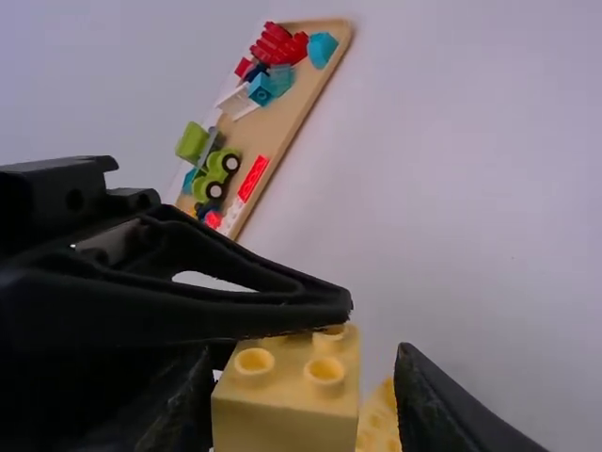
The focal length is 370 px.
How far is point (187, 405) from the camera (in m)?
0.081
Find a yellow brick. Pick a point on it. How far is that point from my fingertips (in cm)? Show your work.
Where the fingertips would meet: pixel (304, 365), depth ~ 9.5 cm
Yellow brick: pixel (285, 395), depth ~ 8.2 cm
Ahead = object depth - fingertip depth = 8.2 - 9.5 = -1.3 cm
Right of the fingertips ~ -0.4 cm
Down from the fingertips ~ 0.2 cm
Total distance = sqrt(ahead**2 + right**2 + down**2) = sqrt((-1.3)**2 + (-0.4)**2 + 0.2**2) = 1.4 cm
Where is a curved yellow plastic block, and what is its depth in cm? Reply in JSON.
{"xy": [377, 427], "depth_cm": 21.2}
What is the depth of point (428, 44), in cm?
34.8
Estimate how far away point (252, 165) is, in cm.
52.4
